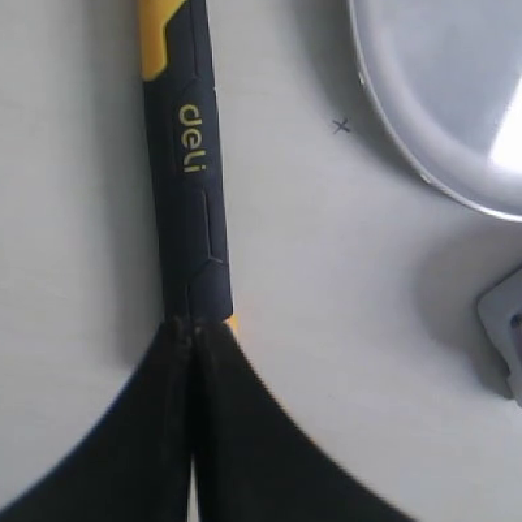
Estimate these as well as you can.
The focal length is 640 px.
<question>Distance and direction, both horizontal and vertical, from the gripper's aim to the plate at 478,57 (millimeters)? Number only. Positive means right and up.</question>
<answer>133, 28</answer>
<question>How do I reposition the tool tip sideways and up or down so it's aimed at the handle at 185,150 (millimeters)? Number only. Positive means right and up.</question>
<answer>-3, 2</answer>
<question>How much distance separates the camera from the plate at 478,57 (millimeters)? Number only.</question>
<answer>301</answer>
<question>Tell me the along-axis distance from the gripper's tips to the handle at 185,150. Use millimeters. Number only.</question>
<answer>138</answer>
